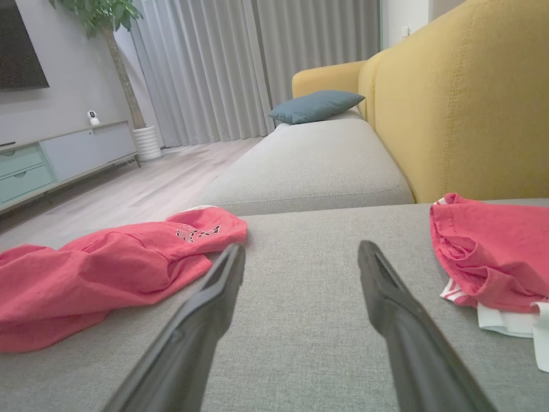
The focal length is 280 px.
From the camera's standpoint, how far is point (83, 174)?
252.3 centimetres

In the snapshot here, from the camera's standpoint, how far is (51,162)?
225.5cm

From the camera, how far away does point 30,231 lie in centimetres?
183.5

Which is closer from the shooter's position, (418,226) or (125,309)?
(125,309)

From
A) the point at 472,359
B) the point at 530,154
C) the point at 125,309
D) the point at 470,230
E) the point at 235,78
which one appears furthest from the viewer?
the point at 235,78

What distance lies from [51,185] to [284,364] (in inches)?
104.88

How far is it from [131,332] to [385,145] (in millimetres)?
1028

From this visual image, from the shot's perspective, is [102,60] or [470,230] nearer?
[470,230]

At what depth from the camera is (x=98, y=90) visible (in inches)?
123.92

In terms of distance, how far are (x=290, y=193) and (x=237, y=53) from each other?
3.488 m

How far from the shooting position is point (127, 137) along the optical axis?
3.073 meters

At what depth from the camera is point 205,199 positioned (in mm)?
724

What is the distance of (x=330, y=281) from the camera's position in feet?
0.888

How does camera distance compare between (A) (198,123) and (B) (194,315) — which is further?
(A) (198,123)

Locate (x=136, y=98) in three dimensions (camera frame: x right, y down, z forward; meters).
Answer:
(-1.638, -1.271, 3.577)

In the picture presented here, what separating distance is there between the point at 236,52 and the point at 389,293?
13.184 ft

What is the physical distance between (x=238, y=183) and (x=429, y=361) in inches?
27.55

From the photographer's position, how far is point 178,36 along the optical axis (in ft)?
11.972

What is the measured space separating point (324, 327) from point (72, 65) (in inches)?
141.24

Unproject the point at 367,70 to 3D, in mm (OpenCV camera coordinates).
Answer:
(600, -874, 1835)

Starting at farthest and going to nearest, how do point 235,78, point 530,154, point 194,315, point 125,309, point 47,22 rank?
point 235,78 > point 47,22 > point 530,154 > point 125,309 > point 194,315

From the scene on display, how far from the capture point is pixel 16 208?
2.413 meters

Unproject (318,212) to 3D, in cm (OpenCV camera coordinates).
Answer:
(7.1, 1.0, 45.1)
